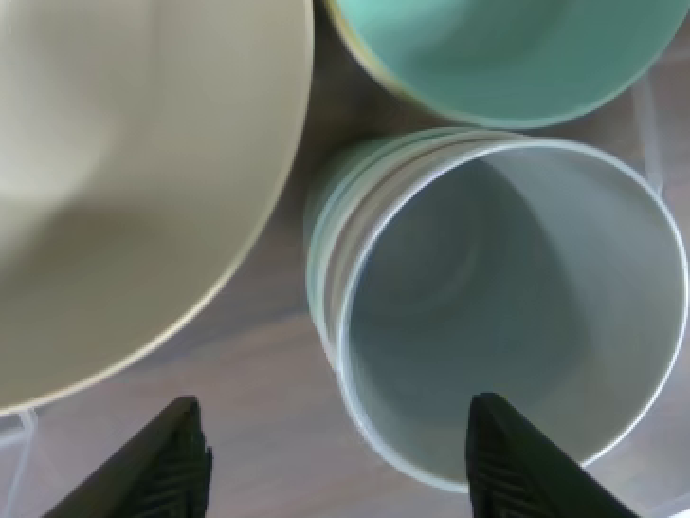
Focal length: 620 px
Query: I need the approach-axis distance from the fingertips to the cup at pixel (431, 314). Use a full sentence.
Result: The fingertips would draw even with the cup at pixel (431, 314) after a forward move of 13.3 cm.
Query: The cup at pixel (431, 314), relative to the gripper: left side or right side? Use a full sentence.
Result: Relative to my fingers, the cup at pixel (431, 314) is on my right.
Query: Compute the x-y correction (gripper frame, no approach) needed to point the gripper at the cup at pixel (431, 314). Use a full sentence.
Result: To center the cup at pixel (431, 314) on the tool axis, the gripper moves 3.6 cm to the right and 7.4 cm down.
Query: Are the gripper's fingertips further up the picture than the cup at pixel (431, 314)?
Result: No.
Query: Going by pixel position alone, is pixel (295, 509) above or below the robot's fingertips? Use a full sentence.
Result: Pixel (295, 509) appears below the robot's fingertips in the camera image.
